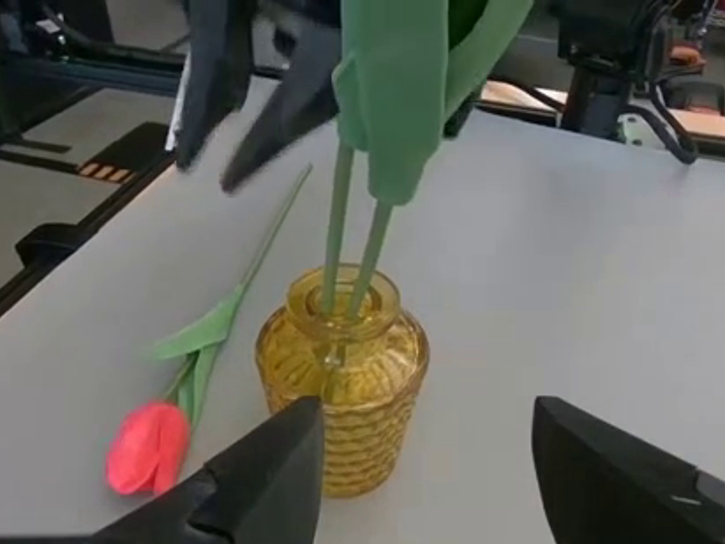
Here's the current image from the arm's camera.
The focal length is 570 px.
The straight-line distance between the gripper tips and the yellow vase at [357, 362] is 4 inches.
